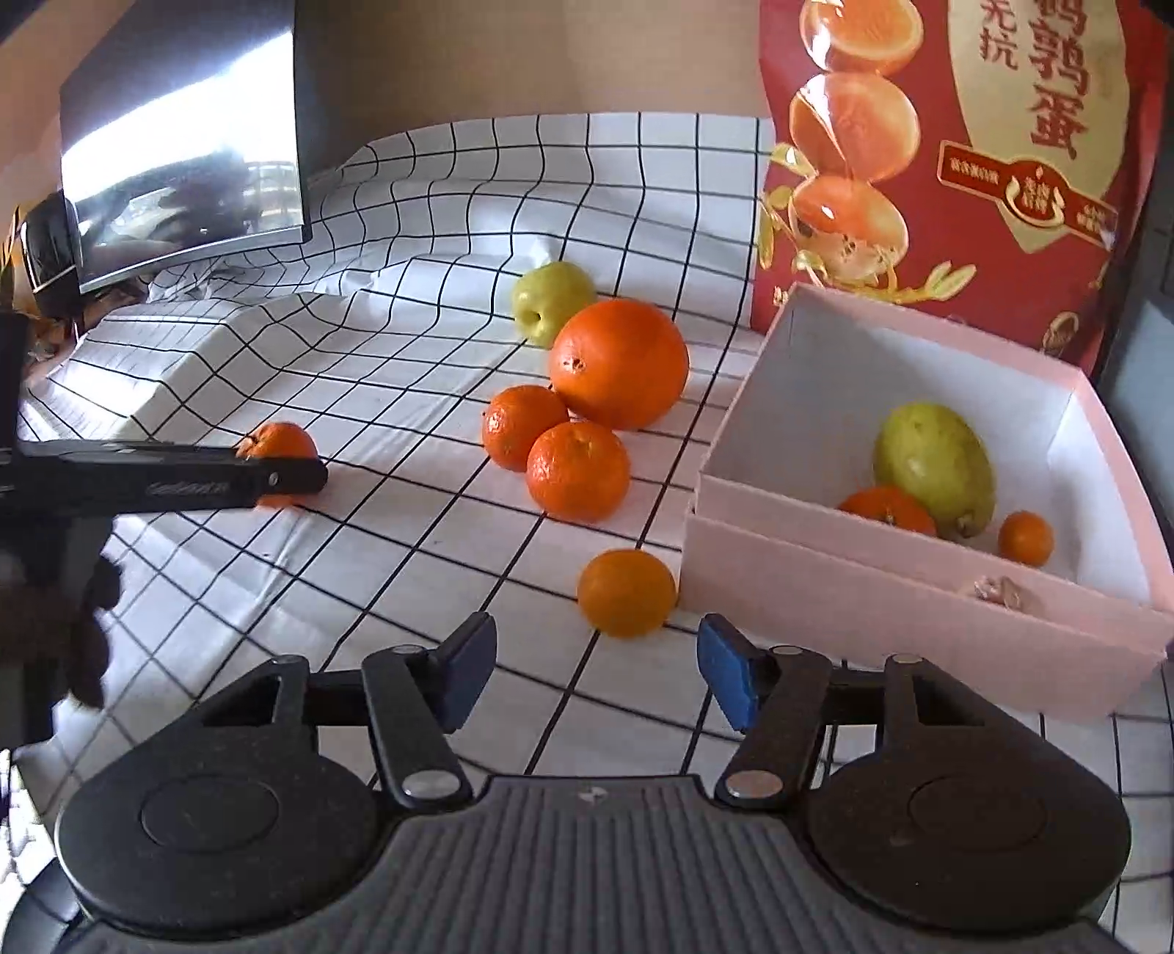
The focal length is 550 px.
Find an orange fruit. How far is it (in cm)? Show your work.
Location: (523, 412)
Endpoints: (489, 457), (548, 389)
Size in the image = sqrt((548 - 489)^2 + (457 - 389)^2) = 90 px
Actual size: about 4.3 cm
Distance from the camera = focal length * actual size / size in the image = 550 * 4.3 / 90 = 26.3 cm
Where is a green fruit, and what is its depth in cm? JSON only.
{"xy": [927, 452], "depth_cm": 19.8}
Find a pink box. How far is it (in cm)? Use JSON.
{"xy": [800, 571], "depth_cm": 17.0}
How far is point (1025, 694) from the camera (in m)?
0.148
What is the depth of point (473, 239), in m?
0.423
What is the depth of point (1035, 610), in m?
0.130
